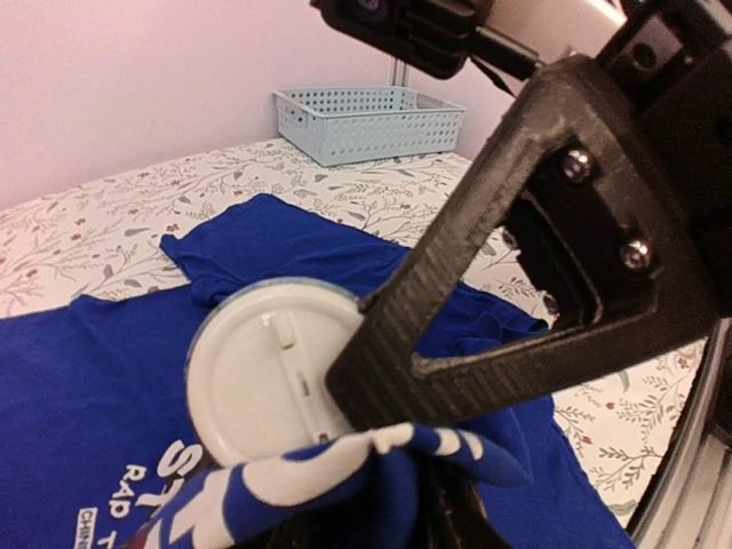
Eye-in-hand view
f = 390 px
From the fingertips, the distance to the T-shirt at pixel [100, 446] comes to 195 millimetres.
